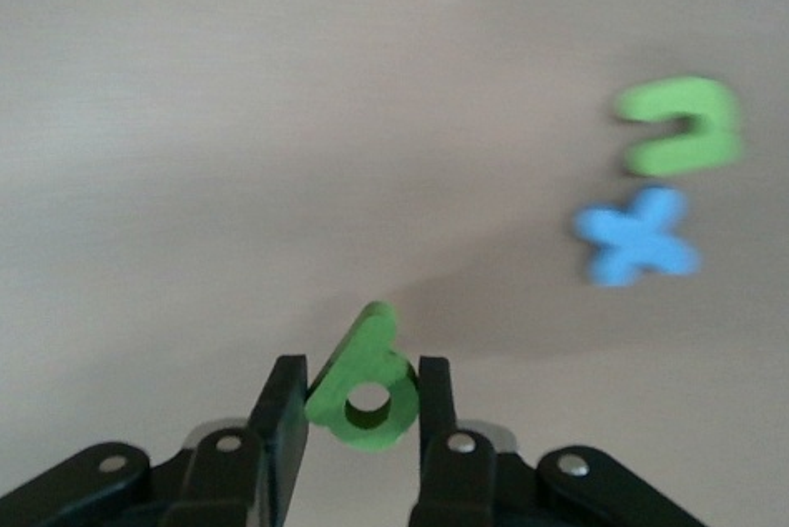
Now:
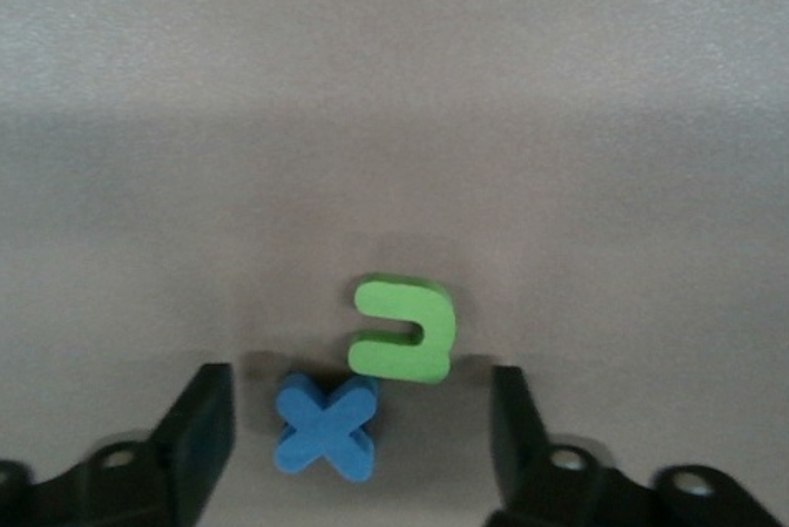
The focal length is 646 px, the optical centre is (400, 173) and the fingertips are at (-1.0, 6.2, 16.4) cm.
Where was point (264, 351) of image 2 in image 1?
[558, 189]
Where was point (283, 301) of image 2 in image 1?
[558, 145]
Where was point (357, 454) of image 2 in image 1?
[680, 244]
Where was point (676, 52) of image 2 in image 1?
out of view
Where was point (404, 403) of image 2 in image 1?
[703, 192]
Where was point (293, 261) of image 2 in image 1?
[558, 103]
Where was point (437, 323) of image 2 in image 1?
[716, 106]
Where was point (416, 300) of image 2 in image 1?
[688, 93]
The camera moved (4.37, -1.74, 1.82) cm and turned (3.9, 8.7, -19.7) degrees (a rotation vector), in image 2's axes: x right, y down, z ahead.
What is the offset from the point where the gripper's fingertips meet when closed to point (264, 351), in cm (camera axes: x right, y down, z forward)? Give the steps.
Same point in image 1: (558, 189)
Lens distortion: small
Corrected for the turn = (558, 189) rotated by (-3.9, -8.7, 19.7) degrees = (438, 266)
Parallax in x = 438 - 264 = 174 px
Pixels from centre = 438 - 400 = 38 px
Depth = (focal length × move right - pixels from centre × move ahead) / parallax = (646 × 4.37 - 38 × 1.82) / 174 = (2823.02 - 69.16) / 174 = 2753.86 / 174 = 15.8 cm
Right of the camera = (x - centre x) × depth / focal length = (264 - 400) × 15.8 / 646 = -3.3 cm
Down from the camera = (y - centre y) × depth / focal length = (351 - 173) × 15.8 / 646 = 4.4 cm
Offset = (right, down, depth) - fingertips = (-3.3, 4.4, 15.8) - (-1.0, 6.2, 16.4) = (-2.3, -1.8, -0.6) cm
Would the fingertips close on that exact spot? no
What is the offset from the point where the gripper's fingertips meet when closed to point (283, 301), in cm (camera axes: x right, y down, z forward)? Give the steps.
Same point in image 1: (558, 145)
Lens distortion: small
Corrected for the turn = (558, 145) rotated by (-3.9, -8.7, 19.7) degrees = (452, 226)
Parallax in x = 452 - 283 = 169 px
Pixels from centre = 452 - 400 = 52 px
Depth = (focal length × move right - pixels from centre × move ahead) / parallax = (646 × 4.37 - 52 × 1.82) / 169 = (2823.02 - 94.64) / 169 = 2728.38 / 169 = 16.1 cm
Right of the camera = (x - centre x) × depth / focal length = (283 - 400) × 16.1 / 646 = -2.9 cm
Down from the camera = (y - centre y) × depth / focal length = (301 - 173) × 16.1 / 646 = 3.2 cm
Offset = (right, down, depth) - fingertips = (-2.9, 3.2, 16.1) - (-1.0, 6.2, 16.4) = (-1.9, -3.0, -0.3) cm
Would the fingertips close on that exact spot? no
